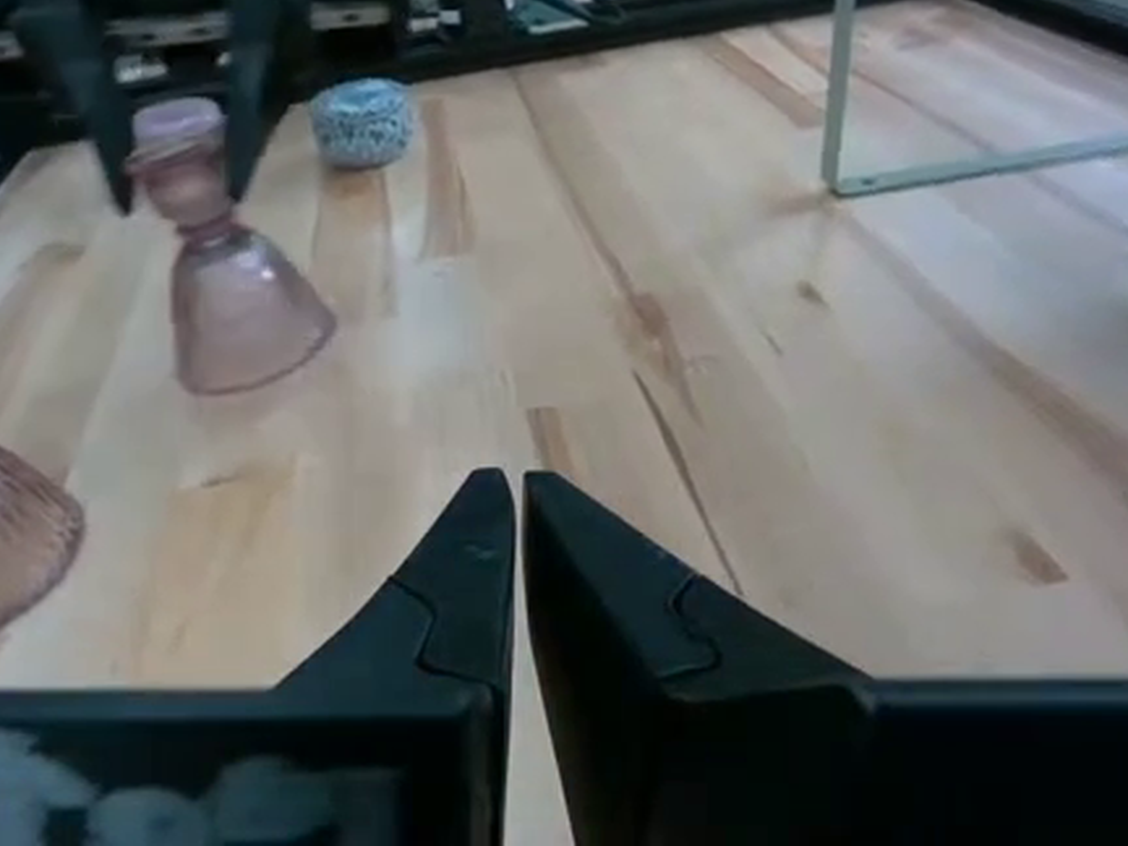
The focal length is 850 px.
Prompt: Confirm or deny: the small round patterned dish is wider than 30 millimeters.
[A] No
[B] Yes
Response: [B]

